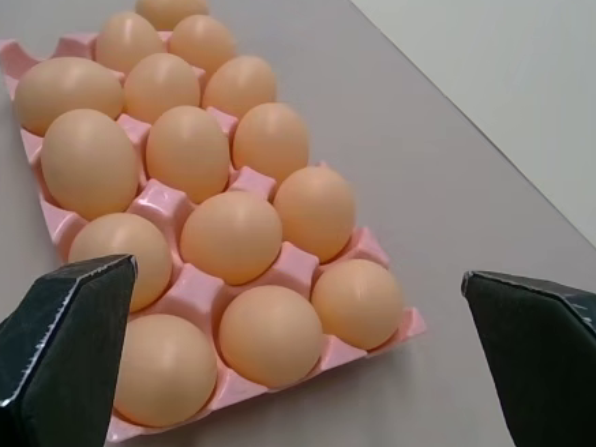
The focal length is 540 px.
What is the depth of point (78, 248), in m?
0.201
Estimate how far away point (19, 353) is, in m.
0.061
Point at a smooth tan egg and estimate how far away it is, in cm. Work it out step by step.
Location: (57, 86)
Endpoints: (14, 104), (117, 80)
Apparent size = √((117 - 14)² + (104 - 80)²) = 106 px
Actual size ≈ 4.9 cm
Distance = focal length × actual size / apparent size = 540 × 4.9 / 106 = 25.0 cm
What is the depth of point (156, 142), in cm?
24.6
